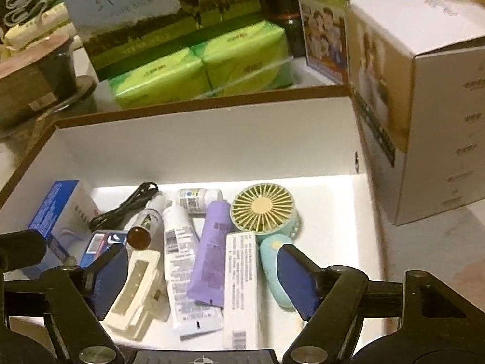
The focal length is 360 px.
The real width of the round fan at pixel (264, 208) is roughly 6 cm.
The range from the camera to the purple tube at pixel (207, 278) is 31 cm.
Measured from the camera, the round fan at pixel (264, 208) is 34 cm away.
